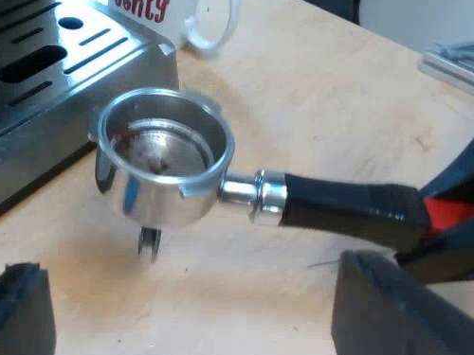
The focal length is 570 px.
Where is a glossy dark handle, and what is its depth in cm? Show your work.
Pixel: (386, 214)
Endpoints: (286, 204), (429, 221)
Apparent size = √((429 − 286)² + (221 − 204)²) = 144 px
Actual size ≈ 6.7 cm
Depth = focal length × actual size ÷ apparent size = 570 × 6.7 ÷ 144 = 26.5 cm
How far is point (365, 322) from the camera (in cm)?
10.4
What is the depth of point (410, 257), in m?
0.280
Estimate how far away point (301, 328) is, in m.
0.336
